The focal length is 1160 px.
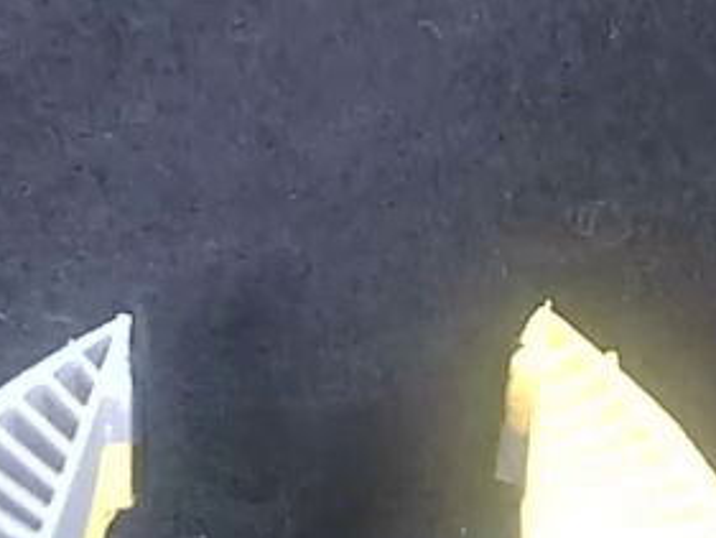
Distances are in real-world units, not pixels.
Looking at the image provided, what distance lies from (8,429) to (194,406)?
1.88 inches

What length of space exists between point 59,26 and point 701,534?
9.2 centimetres

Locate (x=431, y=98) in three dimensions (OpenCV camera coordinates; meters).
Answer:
(0.010, -0.022, 0.153)

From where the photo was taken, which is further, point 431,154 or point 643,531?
point 431,154

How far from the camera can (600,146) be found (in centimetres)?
15.9

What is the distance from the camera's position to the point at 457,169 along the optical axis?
15.6 cm

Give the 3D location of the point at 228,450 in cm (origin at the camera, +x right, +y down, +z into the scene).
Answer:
(-1.8, 2.4, 15.7)

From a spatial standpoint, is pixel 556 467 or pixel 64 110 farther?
pixel 64 110

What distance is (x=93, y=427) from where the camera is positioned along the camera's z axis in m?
0.109

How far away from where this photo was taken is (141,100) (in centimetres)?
14.4

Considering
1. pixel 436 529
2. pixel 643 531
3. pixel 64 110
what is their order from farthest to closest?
pixel 436 529
pixel 64 110
pixel 643 531

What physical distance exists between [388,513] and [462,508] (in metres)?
0.011

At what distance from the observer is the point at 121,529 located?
0.512 feet

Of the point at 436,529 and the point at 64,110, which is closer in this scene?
the point at 64,110

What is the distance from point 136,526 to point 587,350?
0.067 m

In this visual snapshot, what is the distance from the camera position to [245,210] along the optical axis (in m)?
0.150

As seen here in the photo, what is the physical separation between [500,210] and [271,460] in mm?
46

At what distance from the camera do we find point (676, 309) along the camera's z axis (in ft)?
0.548

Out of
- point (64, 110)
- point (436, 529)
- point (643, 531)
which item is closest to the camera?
point (643, 531)

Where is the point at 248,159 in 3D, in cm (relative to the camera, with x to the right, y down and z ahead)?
(-1.4, -1.4, 14.9)

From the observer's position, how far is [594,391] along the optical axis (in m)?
0.119

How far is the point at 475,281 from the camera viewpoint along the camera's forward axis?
16.0 centimetres

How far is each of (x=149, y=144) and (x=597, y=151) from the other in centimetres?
6.1
